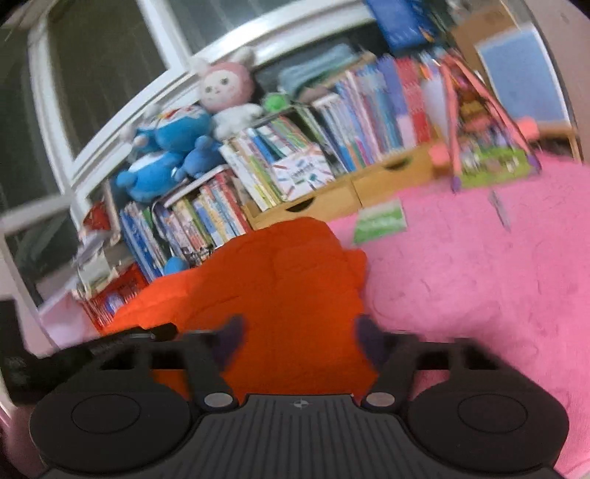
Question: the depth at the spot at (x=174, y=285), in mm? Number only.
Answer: 359

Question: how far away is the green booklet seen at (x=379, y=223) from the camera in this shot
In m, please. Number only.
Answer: 0.462

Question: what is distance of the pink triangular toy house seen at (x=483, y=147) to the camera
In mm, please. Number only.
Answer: 362

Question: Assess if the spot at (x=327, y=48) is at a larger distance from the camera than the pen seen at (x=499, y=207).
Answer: Yes

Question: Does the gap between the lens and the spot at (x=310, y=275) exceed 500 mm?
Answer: No

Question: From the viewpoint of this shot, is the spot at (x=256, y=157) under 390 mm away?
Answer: No

